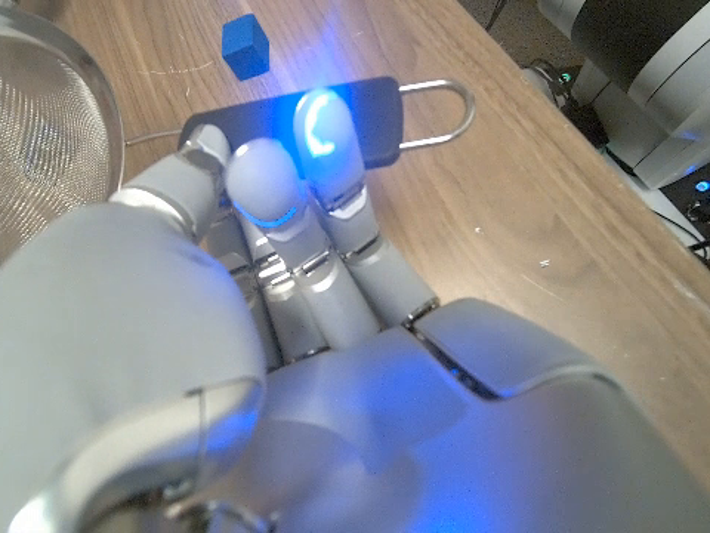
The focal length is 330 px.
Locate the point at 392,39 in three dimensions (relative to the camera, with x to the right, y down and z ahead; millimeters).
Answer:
(22, -136, 226)

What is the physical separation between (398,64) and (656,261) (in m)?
0.165

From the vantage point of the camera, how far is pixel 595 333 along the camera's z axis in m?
0.171

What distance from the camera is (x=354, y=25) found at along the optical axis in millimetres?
235

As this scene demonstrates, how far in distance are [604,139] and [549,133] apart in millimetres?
698

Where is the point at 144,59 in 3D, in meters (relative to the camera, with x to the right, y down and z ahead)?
(-0.199, -0.179, 0.287)

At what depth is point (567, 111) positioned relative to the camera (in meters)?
0.774

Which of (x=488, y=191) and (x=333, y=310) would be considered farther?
(x=488, y=191)

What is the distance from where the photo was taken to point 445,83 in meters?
0.210

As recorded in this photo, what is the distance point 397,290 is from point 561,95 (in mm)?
900

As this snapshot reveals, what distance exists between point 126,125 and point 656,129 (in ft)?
2.643

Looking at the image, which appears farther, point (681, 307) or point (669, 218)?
point (669, 218)

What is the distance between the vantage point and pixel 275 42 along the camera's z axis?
0.821 feet

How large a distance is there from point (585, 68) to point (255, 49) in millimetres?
725

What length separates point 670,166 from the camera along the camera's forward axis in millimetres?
684

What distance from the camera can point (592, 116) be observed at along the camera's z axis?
757mm

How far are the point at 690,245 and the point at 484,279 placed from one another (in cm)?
78.5

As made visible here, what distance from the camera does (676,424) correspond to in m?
0.159

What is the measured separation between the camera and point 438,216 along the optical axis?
197mm

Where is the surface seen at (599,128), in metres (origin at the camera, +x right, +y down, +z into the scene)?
(0.475, -0.252, 0.753)

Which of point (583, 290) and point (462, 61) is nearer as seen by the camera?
point (583, 290)

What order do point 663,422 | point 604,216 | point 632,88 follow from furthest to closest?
point 632,88 > point 604,216 > point 663,422

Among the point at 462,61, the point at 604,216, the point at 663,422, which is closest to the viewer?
the point at 663,422
